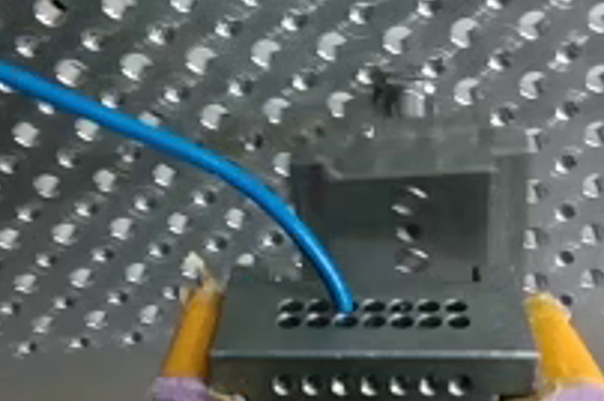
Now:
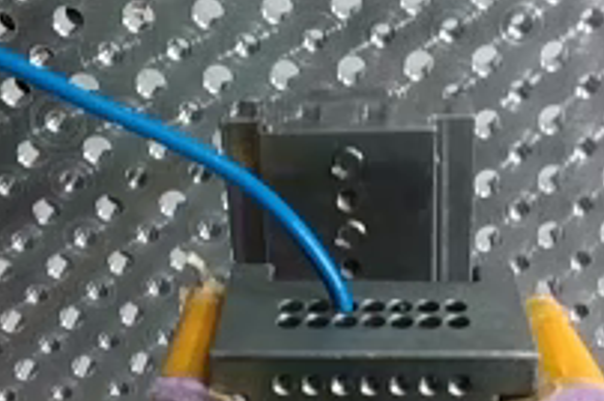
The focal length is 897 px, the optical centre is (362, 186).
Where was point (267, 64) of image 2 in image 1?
[317, 36]
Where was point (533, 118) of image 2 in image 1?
[581, 77]
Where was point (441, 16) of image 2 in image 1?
out of view
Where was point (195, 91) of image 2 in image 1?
[248, 64]
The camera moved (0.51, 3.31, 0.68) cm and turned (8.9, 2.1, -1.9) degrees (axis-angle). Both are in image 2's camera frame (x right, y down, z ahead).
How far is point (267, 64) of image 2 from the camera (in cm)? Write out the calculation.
Match in image 1: (317, 36)
Lens distortion: small
Corrected for the turn = (317, 36) rotated by (-8.9, -2.1, 1.9) degrees = (287, 175)
Disparity in y = 175 - 64 = 111 px
Pixels from centre = 175 - 186 = -11 px
Depth = (focal length * move down - pixels from centre * move ahead) / disparity = (897 * 3.31 - (-11) * 0.68) / 111 = (2969.07 - (-7.48)) / 111 = 2976.55 / 111 = 26.8 cm
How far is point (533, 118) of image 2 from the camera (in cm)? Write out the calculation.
Match in image 1: (581, 77)
Lens distortion: small
Corrected for the turn = (581, 77) rotated by (-8.9, -2.1, 1.9) degrees = (546, 224)
Disparity in y = 224 - 118 = 106 px
Pixels from centre = 224 - 186 = 38 px
Depth = (focal length * move down - pixels from centre * move ahead) / disparity = (897 * 3.31 - 38 * 0.68) / 106 = (2969.07 - 25.84) / 106 = 2943.23 / 106 = 27.8 cm
